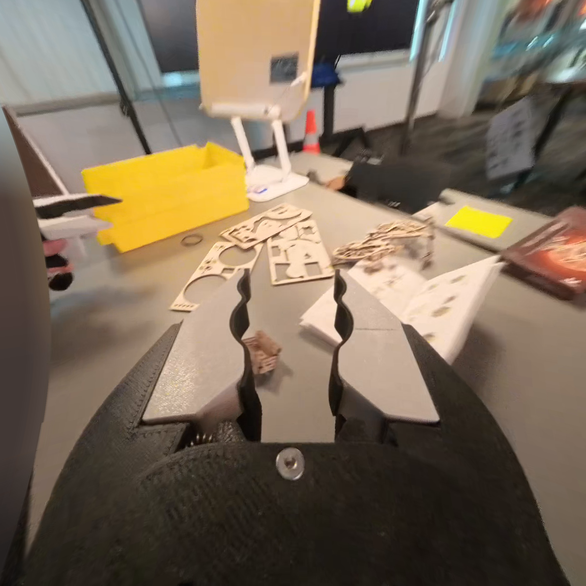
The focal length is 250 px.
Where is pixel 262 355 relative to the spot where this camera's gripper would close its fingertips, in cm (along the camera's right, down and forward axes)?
(-3.2, 8.0, 10.6)

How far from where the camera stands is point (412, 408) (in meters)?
0.064

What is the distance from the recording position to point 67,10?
173.1 centimetres

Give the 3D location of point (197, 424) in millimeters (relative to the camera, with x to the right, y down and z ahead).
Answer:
(-24, 34, 63)

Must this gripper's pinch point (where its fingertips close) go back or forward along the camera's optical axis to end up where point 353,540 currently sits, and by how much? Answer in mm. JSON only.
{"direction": "back", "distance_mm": 113}

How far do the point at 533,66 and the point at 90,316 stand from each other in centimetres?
686.6

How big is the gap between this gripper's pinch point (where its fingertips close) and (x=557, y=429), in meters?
0.255

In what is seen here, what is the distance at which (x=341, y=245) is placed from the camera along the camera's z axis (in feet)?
1.377

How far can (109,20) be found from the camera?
186.0cm

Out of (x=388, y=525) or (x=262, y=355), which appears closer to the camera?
(x=388, y=525)

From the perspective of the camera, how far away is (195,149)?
23.38 inches

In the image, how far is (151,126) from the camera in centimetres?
229.9

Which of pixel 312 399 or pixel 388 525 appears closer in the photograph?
pixel 388 525

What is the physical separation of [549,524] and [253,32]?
0.771m

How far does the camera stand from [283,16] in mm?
429

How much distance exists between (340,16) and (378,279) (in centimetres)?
188.9

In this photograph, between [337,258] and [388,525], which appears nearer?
[388,525]

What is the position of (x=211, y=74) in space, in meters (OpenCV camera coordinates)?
(-0.192, -0.515, 0.579)

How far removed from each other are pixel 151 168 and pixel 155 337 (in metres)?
0.457

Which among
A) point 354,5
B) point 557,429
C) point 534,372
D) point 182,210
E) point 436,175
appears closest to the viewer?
point 557,429

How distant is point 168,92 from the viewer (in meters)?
2.243

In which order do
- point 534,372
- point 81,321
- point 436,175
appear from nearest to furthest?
point 534,372, point 81,321, point 436,175

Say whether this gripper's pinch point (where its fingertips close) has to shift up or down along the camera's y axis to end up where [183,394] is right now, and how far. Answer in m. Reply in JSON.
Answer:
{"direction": "down", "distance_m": 0.042}

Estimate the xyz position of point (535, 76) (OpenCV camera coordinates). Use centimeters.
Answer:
(414.2, -370.4, 419.9)

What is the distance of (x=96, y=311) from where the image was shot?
13.66 inches

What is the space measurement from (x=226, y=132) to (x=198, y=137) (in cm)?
31.0
